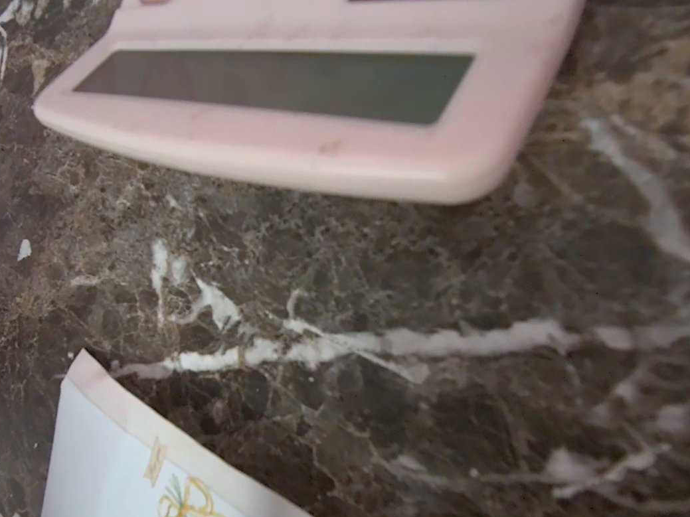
Operator: Guess how far the point at 303,440 is from the lens.
Robot: 11.4 cm
Operator: Could you estimate how far the point at 462,163 is from the camera?
Robot: 6.8 cm
Operator: How far does the point at 639,334 sit from the point at 500,461?
Robot: 3.5 cm
